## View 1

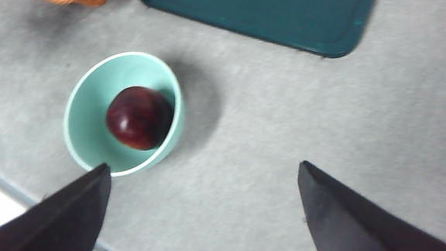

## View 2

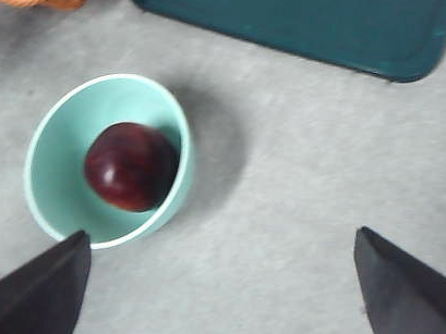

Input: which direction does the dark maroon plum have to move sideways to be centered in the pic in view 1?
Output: right
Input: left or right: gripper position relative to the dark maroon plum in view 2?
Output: right
